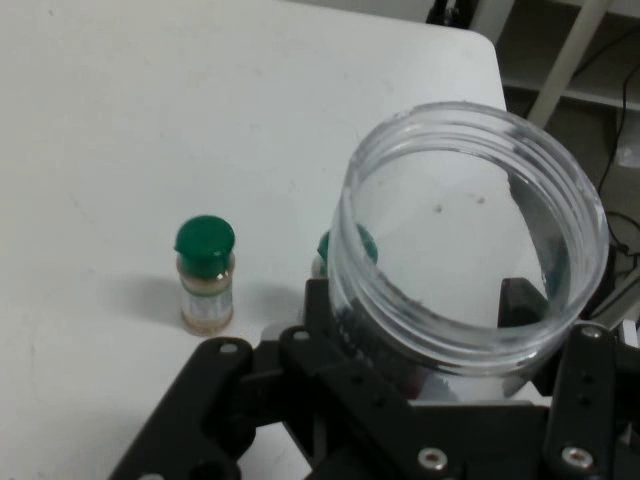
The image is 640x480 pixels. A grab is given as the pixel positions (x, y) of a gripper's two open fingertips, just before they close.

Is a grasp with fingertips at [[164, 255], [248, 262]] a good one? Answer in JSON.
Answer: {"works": true}

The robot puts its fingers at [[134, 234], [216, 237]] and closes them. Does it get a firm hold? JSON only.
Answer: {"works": false, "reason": "finger_hits_object"}

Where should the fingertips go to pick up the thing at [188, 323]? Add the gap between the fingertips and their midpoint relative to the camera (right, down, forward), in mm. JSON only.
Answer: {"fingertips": [[158, 264], [250, 261]], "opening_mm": 60, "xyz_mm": [-77, 16, 402]}

